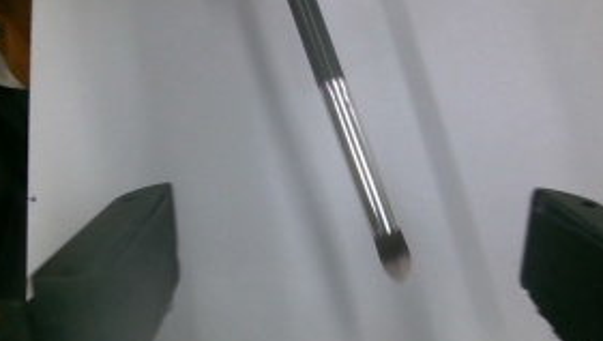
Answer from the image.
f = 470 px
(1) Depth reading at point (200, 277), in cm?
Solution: 17.1
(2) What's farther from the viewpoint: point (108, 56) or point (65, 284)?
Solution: point (108, 56)
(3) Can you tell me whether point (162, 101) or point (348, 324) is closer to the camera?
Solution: point (348, 324)
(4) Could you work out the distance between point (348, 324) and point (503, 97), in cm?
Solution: 10.4
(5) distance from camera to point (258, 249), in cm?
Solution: 17.2
